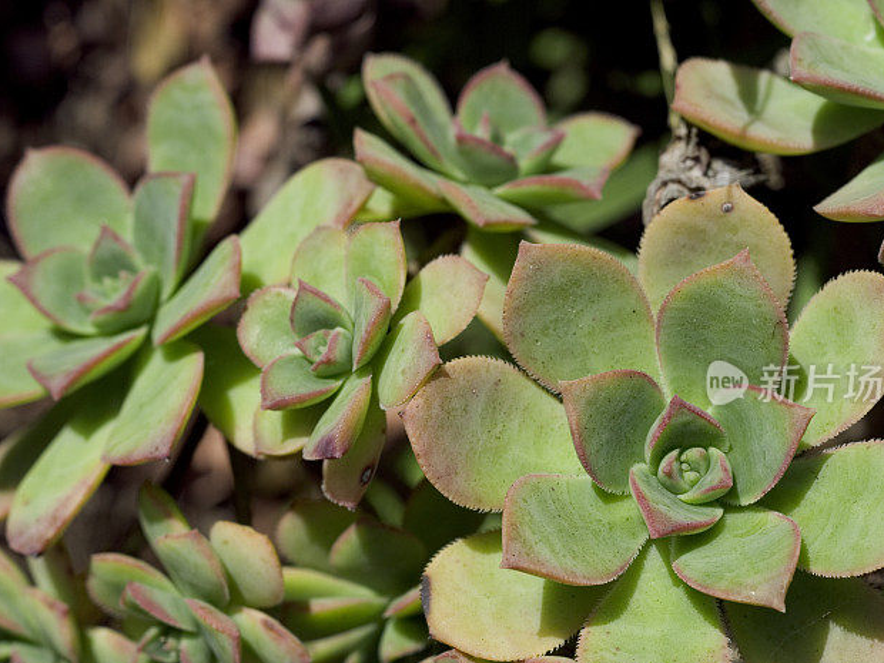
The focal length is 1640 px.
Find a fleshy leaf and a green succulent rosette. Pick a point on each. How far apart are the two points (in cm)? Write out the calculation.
Fleshy leaf: pixel (766, 110), depth ≈ 36.9 cm
Green succulent rosette: pixel (677, 478), depth ≈ 33.3 cm
Offset across the image ≈ 8.5 cm
Depth offset = 36.9 - 33.3 = 3.6 cm
Straight-line distance = √(offset across the image² + depth offset²) = √(8.5² + 3.6²) = 9.2 cm
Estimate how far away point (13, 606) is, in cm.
40.0
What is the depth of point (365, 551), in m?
0.36
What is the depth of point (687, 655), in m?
0.32
